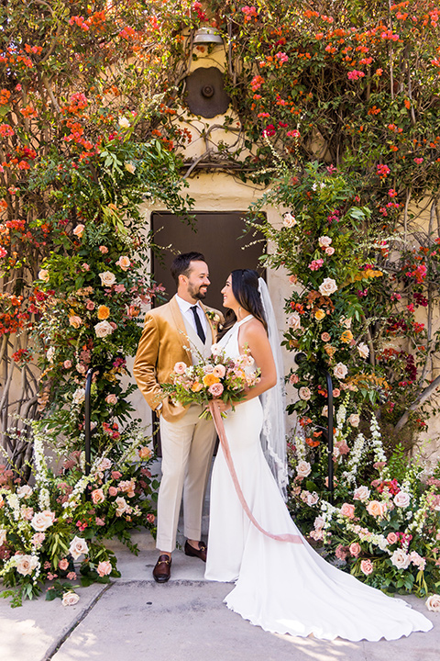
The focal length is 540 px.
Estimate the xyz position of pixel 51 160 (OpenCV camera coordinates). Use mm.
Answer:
(-1273, -1287, 4059)

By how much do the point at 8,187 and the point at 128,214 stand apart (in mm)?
1419

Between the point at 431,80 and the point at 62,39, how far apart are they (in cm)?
315

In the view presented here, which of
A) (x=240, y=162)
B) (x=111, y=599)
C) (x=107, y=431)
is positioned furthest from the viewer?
(x=240, y=162)

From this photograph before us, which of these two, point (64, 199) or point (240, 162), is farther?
point (240, 162)

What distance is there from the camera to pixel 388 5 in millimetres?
4535

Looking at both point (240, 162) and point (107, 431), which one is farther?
point (240, 162)

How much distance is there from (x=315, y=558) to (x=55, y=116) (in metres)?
4.02

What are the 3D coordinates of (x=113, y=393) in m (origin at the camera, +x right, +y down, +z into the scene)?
(-0.82, 0.48, 4.11)

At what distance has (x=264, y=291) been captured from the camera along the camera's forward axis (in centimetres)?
359

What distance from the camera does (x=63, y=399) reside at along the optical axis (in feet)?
13.6

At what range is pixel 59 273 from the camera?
12.7ft

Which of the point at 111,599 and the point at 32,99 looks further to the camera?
the point at 32,99

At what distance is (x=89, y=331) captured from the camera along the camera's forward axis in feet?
13.0

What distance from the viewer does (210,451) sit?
12.6ft

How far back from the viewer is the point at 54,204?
15.7 ft

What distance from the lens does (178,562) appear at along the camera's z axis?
3.74 metres

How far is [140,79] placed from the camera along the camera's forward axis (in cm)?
477

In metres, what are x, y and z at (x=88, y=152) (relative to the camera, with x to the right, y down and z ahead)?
(-0.95, -1.28, 3.86)

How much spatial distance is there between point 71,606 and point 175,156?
11.9 feet

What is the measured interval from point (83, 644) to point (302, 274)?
2700 mm

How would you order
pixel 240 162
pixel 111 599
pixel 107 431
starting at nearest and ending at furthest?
pixel 111 599, pixel 107 431, pixel 240 162

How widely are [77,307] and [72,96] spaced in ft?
5.50
